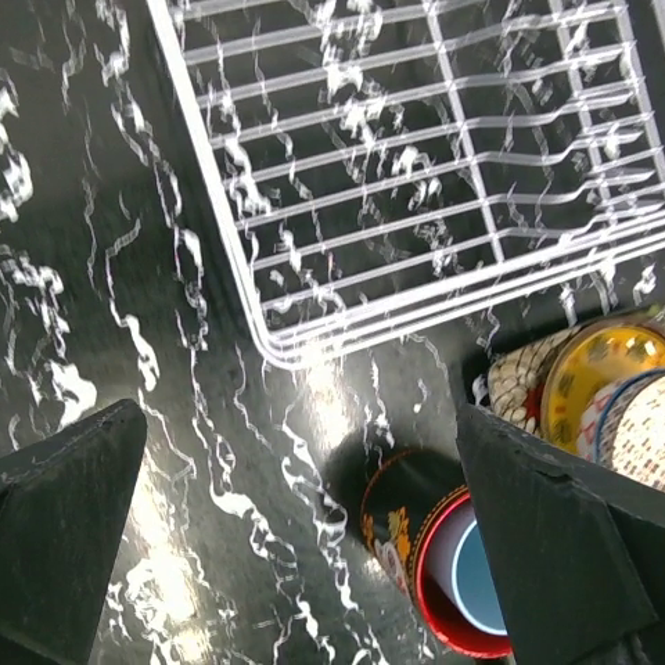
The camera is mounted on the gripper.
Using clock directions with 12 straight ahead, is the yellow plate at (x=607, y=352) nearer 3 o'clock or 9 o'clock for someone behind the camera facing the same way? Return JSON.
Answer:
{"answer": "3 o'clock"}
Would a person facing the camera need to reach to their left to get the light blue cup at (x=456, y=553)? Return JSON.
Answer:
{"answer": "yes"}
